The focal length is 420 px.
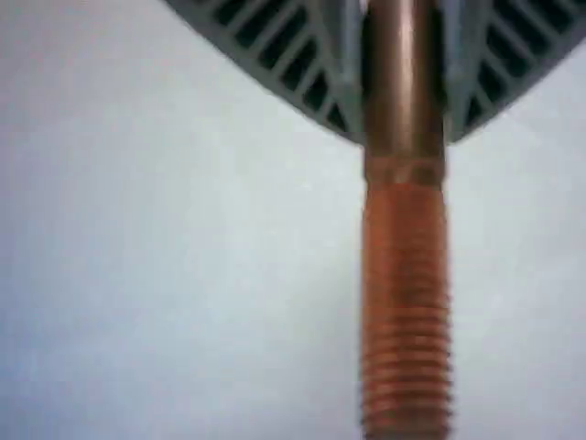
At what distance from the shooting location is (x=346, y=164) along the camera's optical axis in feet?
0.498

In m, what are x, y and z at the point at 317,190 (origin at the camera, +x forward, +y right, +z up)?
(0.158, 0.013, 0.009)

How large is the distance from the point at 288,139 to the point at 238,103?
2.2 cm

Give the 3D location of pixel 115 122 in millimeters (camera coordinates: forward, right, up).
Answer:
(150, -60, 33)

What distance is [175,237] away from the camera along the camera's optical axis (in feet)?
0.566

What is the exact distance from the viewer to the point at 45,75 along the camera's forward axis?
143 mm

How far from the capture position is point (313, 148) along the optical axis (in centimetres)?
15.0

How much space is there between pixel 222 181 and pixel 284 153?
0.026 metres

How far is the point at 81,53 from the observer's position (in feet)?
0.456

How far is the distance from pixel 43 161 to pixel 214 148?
6.7 cm

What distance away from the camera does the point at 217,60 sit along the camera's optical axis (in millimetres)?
137

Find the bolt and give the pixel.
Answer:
(403, 302)

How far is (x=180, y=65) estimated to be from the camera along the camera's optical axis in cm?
13.9

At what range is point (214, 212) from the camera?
0.166 m
